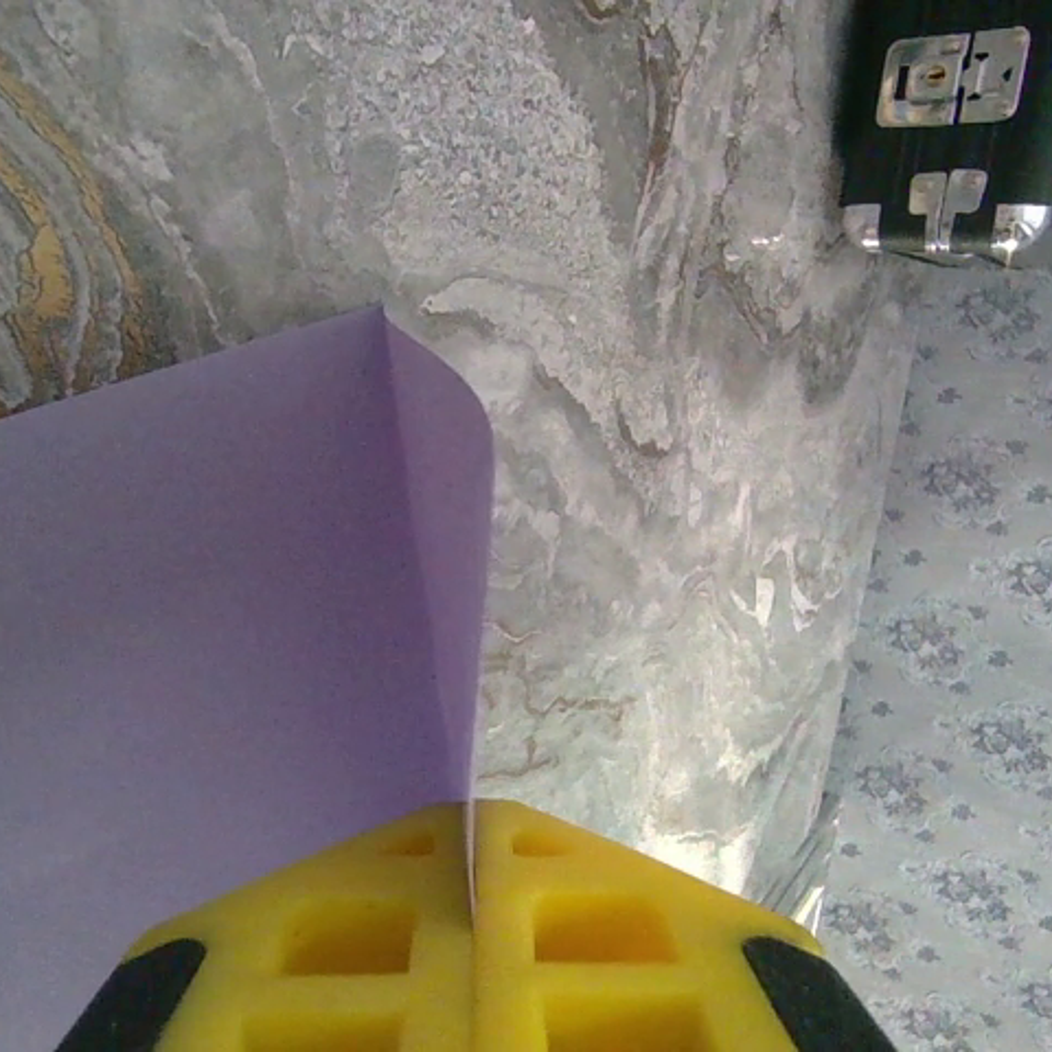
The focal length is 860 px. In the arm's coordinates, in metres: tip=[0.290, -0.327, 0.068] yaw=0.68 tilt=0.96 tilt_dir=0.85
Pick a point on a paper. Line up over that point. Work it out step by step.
Paper: pixel (97, 656)
Going straight down, the gripper lands at: (181, 717)
Gap right in the image ≈ -0.011 m
Gap up in the image ≈ 0.014 m
Image right, in the arm's axes = (cos(yaw), sin(yaw)) = (cos(0.68), sin(0.68)) = (0.778, 0.629)
Image up, in the arm's axes = (-sin(yaw), cos(yaw)) = (-0.629, 0.778)
Move = gap right · image right + gap up · image up = -0.011 · (0.778, 0.629) + 0.014 · (-0.629, 0.778) = (-0.017, 0.004) m
Goal = tip + move = (0.290, -0.327) + (-0.017, 0.004) = (0.273, -0.323) m
Length of the move = √((-0.017)² + 0.004²) = 0.017 m
Lined up before moving (within 0.02 m)? 0.017 < 0.02, so yes
